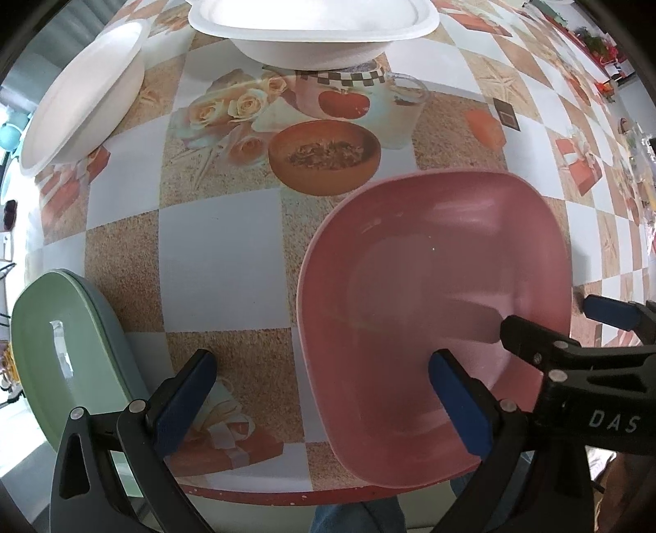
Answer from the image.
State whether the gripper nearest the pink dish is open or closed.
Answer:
The gripper is open.
What depth would a depth sensor at the camera report for the pink plate at 434,303 (cm)? Leave out the unit.
Answer:
11
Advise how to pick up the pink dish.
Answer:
Grip its rim gently and keep it level.
The point at 216,244 is how far from the camera (cm)? Leave out the unit.
Answer:
11
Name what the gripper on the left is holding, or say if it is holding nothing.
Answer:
Nothing, its jaws are empty.
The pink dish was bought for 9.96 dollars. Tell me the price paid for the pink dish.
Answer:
The pink dish cost 9.96 dollars.
How far is the point at 167,169 to the pink plate at 434,303 (cm)? Leave out the unit.
Answer:
15
